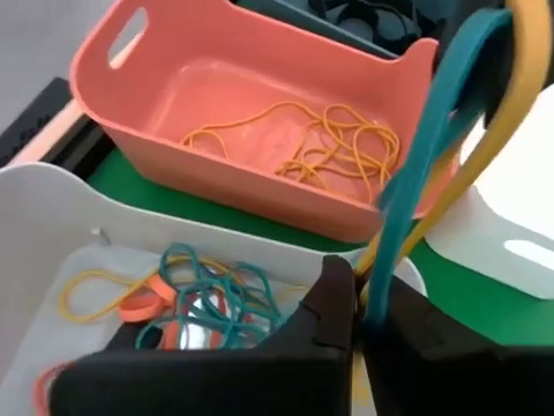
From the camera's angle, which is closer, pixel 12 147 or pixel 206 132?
pixel 206 132

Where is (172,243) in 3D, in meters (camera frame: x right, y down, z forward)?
(-0.058, 0.020, 0.217)

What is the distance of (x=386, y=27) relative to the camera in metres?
0.33

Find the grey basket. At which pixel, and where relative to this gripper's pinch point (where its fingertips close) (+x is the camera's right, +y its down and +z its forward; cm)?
(14, 231), offset (-14.4, -0.9, 7.9)

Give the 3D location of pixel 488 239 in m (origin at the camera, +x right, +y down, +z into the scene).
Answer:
(0.130, 0.019, 0.215)

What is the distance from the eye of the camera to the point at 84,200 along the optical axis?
7.57 inches

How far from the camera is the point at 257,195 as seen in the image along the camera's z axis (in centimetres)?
21.4

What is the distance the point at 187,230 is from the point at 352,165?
139 millimetres

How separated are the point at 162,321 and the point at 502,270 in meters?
0.22

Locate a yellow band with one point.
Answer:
(496,127)

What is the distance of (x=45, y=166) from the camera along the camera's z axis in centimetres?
17.2

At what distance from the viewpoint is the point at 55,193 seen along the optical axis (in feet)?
0.62

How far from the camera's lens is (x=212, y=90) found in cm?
29.5

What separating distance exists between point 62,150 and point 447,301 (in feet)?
0.88

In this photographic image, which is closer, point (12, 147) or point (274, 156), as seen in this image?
point (274, 156)

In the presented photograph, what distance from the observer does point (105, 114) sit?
219 mm

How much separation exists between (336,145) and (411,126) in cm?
5.8

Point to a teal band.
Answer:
[439, 127]

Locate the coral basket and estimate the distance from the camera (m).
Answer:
(164, 104), 0.278 m

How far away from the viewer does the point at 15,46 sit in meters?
1.31

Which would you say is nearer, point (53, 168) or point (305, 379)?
point (305, 379)
